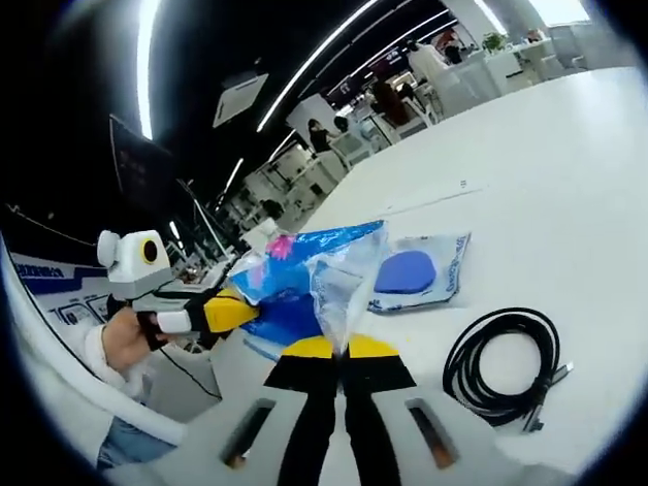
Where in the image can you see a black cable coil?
(505,361)

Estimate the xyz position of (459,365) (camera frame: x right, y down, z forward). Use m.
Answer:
(0.126, 0.118, 0.152)

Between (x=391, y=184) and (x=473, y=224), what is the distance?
0.375 metres

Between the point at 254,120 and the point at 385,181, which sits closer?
the point at 385,181

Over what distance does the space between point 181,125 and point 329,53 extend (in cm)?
376.5

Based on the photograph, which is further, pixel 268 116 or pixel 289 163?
pixel 289 163

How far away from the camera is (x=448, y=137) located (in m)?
0.564

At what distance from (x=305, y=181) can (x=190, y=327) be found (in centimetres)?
506.7

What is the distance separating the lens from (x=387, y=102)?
194.5 centimetres

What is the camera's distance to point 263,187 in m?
5.294

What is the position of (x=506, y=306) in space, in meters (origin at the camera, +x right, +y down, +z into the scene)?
(0.187, 0.069, 0.160)

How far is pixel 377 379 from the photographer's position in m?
0.064

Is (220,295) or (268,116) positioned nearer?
(220,295)

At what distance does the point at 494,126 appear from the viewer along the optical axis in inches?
15.57

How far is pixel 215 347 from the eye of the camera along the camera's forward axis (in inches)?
25.89

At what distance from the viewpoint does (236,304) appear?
0.170 meters

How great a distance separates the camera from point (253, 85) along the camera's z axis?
256.5 centimetres

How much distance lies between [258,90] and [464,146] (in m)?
3.579
